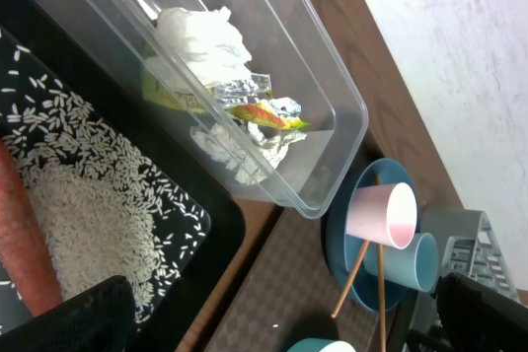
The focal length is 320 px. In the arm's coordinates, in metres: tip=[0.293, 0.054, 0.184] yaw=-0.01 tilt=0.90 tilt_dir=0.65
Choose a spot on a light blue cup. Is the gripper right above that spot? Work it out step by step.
Light blue cup: pixel (411, 264)
Where the gripper would land: (95, 232)
Offset right in the picture ~ 0.326 m
Offset up in the picture ~ -0.057 m
Picture right, in the arm's axes = (cos(yaw), sin(yaw)) = (cos(-0.01), sin(-0.01)) = (1.000, -0.010)
Picture up, in the arm's axes = (-sin(yaw), cos(yaw)) = (0.010, 1.000)
Move = offset right * picture right + offset up * picture up = 0.326 * (1.000, -0.010) + (-0.057) * (0.010, 1.000) = (0.325, -0.060) m
New position = tip + move = (0.293, 0.054) + (0.325, -0.060) = (0.618, -0.006) m
Distance to move = sqrt(0.325**2 + (-0.060)**2) = 0.330 m
Lined up (within 0.02 m)? 0.330 >= 0.02, so no
